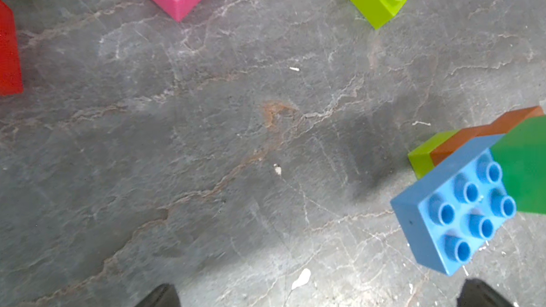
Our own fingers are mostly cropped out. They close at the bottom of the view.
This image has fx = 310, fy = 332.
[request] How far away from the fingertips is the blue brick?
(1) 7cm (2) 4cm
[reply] 1
